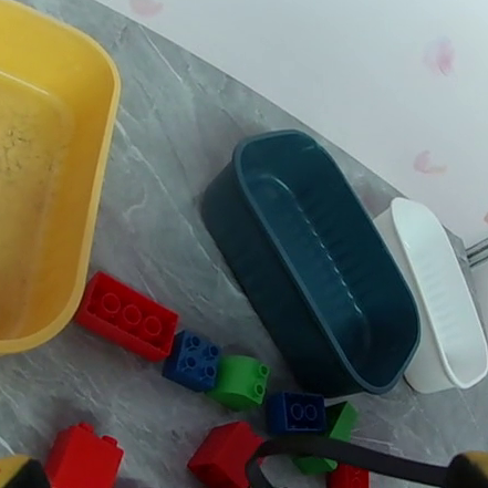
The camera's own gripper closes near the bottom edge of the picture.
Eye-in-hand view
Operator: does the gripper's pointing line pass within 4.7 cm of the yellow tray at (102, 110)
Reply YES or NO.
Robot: NO.
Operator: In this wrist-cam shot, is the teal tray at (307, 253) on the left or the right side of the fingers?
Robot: I'd say right.
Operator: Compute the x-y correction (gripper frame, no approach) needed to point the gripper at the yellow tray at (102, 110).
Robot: It's 10.3 cm left and 3.6 cm up.
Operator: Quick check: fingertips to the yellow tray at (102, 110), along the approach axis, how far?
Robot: Approx. 26.0 cm.
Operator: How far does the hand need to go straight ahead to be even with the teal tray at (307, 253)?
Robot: The teal tray at (307, 253): 36.6 cm.
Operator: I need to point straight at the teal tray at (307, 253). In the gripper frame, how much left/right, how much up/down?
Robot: The gripper should go 5.9 cm right and 13.2 cm down.
